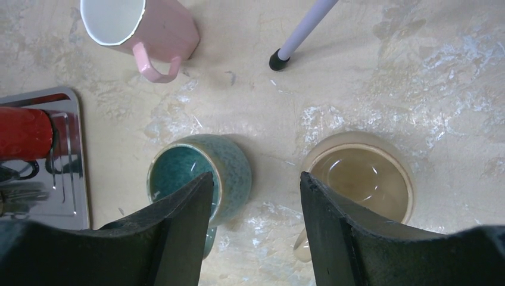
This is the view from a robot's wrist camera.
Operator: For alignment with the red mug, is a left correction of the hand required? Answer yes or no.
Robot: Yes
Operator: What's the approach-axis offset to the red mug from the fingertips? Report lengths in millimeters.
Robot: About 221 mm, forward only.
